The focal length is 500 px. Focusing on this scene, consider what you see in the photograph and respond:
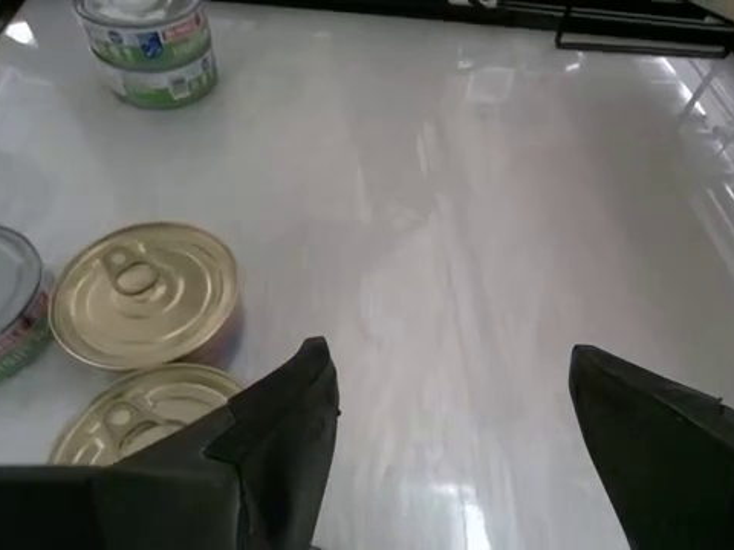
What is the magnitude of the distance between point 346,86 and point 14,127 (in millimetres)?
252

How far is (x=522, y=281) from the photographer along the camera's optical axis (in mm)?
323

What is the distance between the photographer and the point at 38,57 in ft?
1.413

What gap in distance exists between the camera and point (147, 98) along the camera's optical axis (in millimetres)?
385

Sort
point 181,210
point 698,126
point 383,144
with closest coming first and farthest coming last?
point 181,210 → point 383,144 → point 698,126

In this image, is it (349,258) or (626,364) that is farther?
(349,258)

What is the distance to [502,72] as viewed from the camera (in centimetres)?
46.8

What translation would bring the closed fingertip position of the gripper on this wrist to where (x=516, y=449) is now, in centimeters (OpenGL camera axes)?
(6.0, -7.5, -15.0)

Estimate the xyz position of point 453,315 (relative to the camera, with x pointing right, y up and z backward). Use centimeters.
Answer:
(5.5, -2.5, -30.5)

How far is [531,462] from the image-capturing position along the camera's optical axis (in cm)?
25.4

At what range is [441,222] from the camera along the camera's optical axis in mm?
350

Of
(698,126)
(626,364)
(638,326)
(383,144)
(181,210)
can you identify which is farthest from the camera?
(698,126)

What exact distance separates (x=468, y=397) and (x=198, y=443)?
0.230m

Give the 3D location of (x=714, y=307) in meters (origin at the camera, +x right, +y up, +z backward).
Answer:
(0.242, -0.023, -0.318)

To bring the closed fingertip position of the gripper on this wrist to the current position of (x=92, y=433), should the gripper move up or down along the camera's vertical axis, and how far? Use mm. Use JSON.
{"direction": "down", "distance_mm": 46}

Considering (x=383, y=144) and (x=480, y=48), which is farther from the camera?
(x=480, y=48)

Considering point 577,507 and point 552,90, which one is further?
point 552,90

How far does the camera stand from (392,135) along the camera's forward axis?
402 millimetres

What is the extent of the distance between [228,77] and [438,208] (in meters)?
0.222

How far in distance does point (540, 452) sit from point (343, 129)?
0.928 feet

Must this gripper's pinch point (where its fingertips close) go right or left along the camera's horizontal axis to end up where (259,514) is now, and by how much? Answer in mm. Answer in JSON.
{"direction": "left", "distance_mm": 35}

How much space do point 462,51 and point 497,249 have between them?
0.829 feet

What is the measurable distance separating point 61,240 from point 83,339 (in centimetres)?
11.8

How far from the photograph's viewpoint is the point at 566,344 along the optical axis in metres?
0.297

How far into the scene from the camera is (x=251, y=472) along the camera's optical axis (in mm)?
63

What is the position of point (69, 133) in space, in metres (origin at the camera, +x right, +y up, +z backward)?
(-0.217, 0.104, -0.381)

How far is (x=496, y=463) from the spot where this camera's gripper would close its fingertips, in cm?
17.3
